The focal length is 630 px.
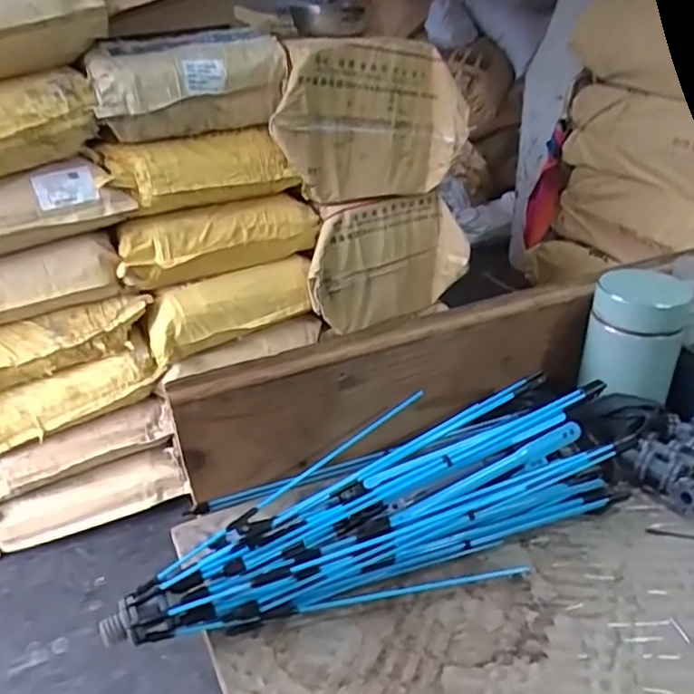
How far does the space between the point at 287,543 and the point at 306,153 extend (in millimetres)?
1057

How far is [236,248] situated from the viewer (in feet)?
4.311

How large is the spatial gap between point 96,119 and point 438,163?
0.702 m

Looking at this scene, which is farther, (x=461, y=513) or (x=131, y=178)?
(x=131, y=178)

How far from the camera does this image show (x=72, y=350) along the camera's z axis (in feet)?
4.140

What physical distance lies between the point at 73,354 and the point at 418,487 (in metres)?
1.066

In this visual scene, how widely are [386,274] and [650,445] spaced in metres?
1.081

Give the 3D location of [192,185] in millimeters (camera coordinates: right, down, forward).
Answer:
(-298, -312, 1217)

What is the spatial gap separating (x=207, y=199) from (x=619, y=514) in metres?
1.058

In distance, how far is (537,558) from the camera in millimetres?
381

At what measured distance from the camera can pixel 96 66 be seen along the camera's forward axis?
1.063 meters

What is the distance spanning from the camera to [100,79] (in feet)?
3.490

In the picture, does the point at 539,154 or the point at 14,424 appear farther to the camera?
the point at 539,154

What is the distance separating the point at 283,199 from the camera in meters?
1.339

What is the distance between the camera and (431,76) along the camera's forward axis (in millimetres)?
1333

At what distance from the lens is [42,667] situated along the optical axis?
1.135 m

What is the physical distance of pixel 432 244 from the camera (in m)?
1.512

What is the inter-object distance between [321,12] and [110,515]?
1.136 meters

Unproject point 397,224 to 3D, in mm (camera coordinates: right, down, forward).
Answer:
(115, -281, 1443)

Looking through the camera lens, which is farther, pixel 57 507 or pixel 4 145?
pixel 57 507

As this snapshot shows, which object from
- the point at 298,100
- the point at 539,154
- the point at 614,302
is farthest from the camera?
the point at 539,154

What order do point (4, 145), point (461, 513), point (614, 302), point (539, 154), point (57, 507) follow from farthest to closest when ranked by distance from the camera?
point (539, 154) → point (57, 507) → point (4, 145) → point (614, 302) → point (461, 513)

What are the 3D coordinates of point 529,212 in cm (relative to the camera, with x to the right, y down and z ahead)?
(64.0, -47.2, 221.1)
